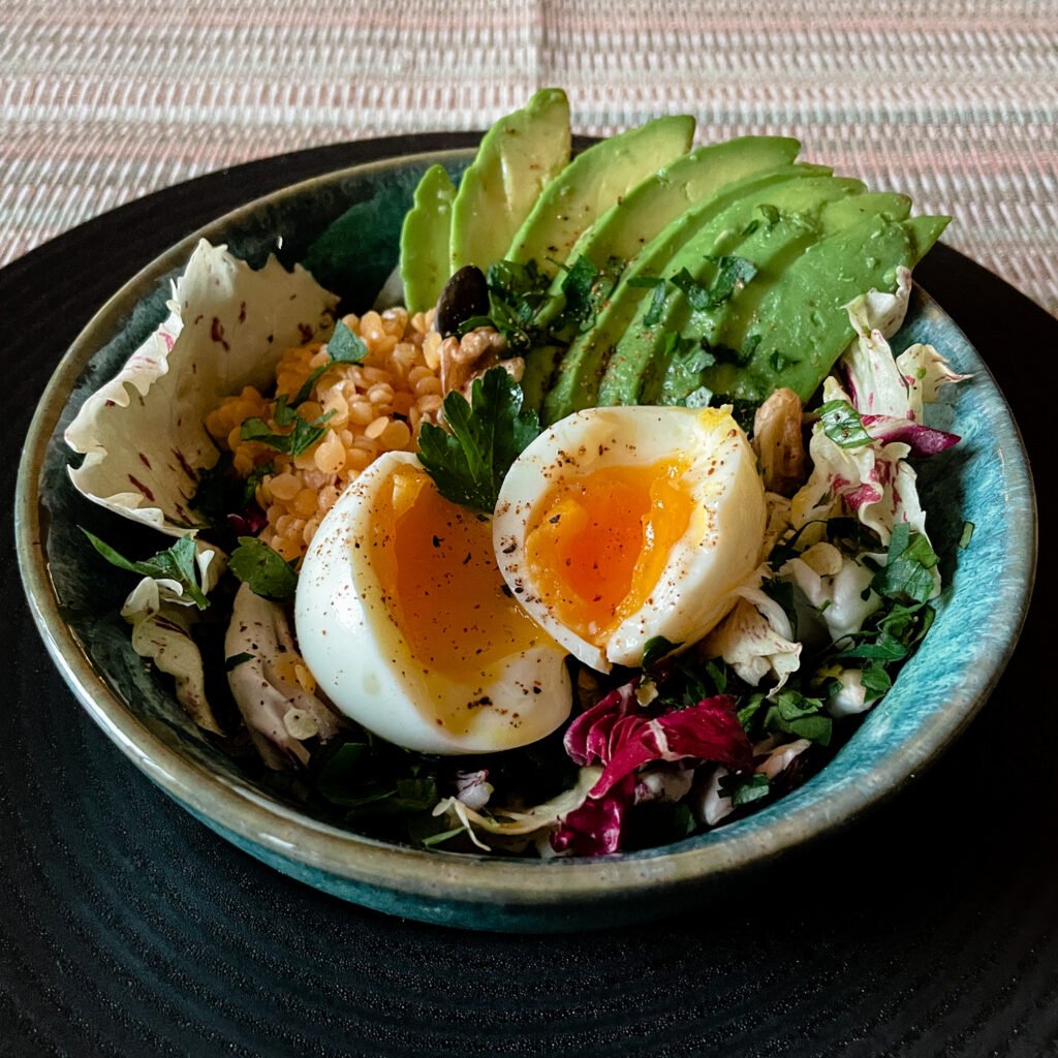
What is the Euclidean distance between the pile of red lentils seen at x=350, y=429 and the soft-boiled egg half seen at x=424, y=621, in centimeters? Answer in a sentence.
It comes to 4.5 cm.
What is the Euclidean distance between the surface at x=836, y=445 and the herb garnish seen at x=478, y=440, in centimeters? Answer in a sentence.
It comes to 6.4 cm.
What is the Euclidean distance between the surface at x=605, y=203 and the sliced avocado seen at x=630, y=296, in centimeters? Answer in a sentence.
It comes to 2.5 cm.
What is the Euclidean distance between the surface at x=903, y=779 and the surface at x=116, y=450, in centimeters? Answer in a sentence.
It comes to 14.4 cm.
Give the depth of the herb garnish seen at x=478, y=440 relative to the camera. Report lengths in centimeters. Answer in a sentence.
The depth is 26.5 cm.
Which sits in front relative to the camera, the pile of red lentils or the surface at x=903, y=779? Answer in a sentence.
That's the surface at x=903, y=779.
